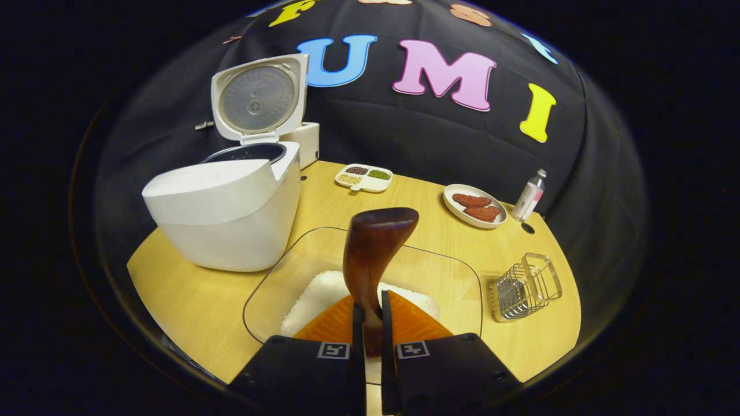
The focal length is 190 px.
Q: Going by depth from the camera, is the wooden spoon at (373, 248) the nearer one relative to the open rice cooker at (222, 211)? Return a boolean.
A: True
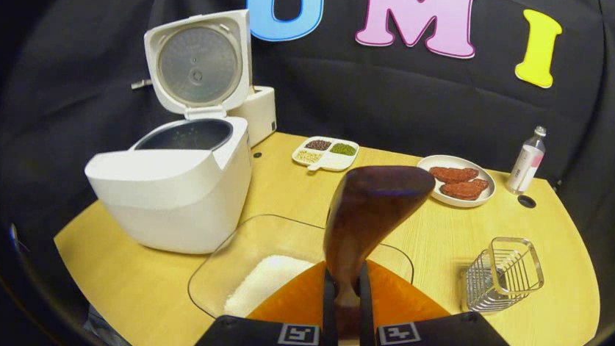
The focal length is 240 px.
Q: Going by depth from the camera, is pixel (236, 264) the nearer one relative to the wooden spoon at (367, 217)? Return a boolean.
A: False
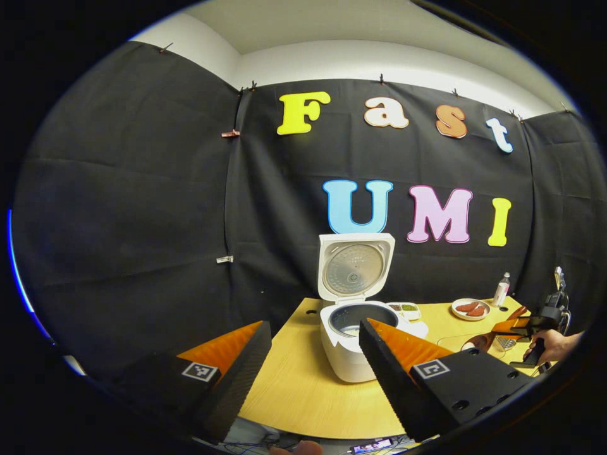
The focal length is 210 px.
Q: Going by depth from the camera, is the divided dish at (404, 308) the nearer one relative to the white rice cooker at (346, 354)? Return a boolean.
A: False
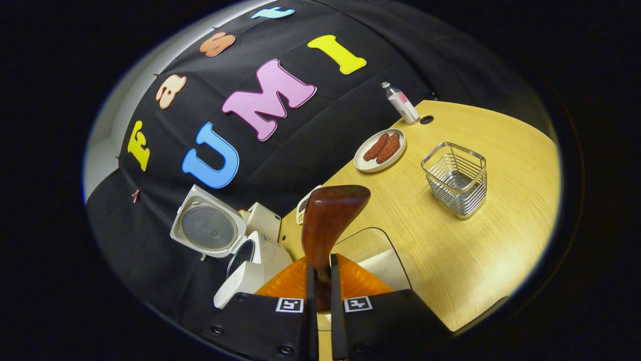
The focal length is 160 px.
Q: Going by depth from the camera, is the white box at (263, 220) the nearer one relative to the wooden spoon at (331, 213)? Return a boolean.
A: False
